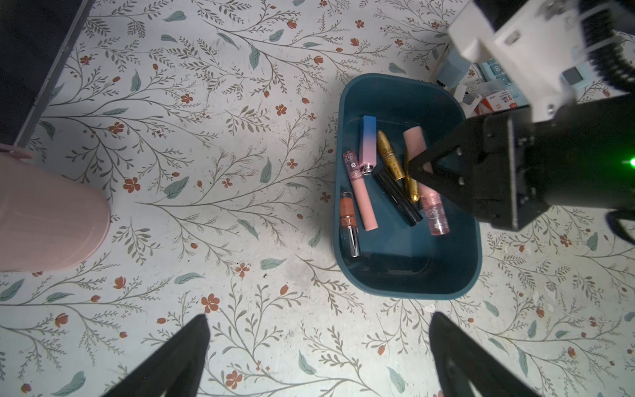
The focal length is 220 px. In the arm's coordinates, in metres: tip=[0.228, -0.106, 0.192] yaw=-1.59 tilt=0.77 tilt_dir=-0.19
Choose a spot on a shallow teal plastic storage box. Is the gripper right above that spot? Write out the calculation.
Shallow teal plastic storage box: pixel (413, 265)
Spot straight below the gripper: (292, 288)
Offset right in the picture ≈ 0.156 m
Offset up in the picture ≈ 0.024 m
Picture right, in the arm's axes = (cos(yaw), sin(yaw)) = (cos(-1.59), sin(-1.59)) = (-0.019, -1.000)
Picture up, in the arm's axes = (-sin(yaw), cos(yaw)) = (1.000, -0.019)
Move = offset right × picture right + offset up × picture up = 0.156 × (-0.019, -1.000) + 0.024 × (1.000, -0.019) = (0.021, -0.156) m
Target = tip + move = (0.228, -0.106) + (0.021, -0.156) = (0.249, -0.262) m
Length of the move = √(0.021² + (-0.156)²) = 0.157 m
Lined up (within 0.02 m)? 0.157 ≥ 0.02, so no
